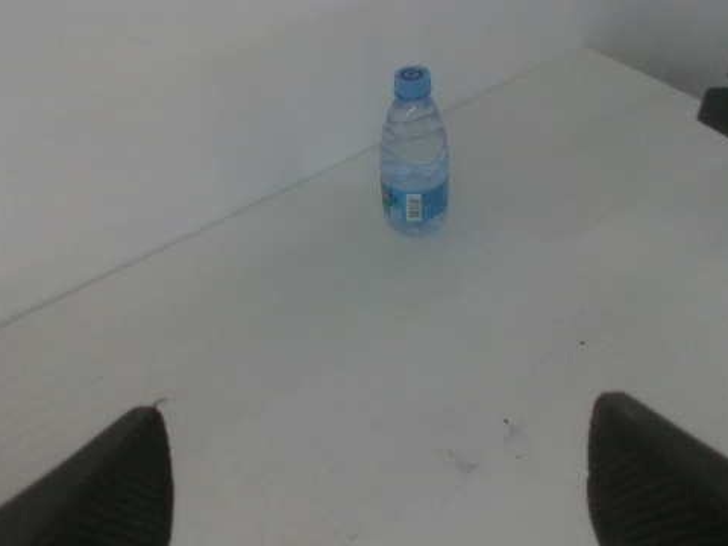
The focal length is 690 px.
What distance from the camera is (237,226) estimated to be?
0.722 meters

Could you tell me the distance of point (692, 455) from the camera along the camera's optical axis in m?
0.093

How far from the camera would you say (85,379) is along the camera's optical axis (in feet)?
1.963

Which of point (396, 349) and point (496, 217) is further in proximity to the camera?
point (496, 217)

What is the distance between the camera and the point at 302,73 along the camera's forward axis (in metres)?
0.685

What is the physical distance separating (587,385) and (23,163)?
1.625 feet

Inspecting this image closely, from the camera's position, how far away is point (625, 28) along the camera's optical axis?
3.125ft

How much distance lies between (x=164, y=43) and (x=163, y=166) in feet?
0.389

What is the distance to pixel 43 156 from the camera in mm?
579

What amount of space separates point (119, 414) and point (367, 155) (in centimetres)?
39.1

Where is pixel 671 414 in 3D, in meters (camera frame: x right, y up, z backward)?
(0.231, -0.107, -0.522)

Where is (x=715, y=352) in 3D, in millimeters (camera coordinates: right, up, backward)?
(281, -64, -555)

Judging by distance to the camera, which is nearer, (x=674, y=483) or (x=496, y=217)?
(x=674, y=483)

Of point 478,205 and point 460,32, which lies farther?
point 460,32

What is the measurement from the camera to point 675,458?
0.092m

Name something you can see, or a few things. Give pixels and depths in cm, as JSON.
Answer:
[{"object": "bottle", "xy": [414, 152], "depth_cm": 61.2}]

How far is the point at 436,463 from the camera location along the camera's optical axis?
513 mm

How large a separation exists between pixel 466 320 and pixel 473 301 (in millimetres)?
25
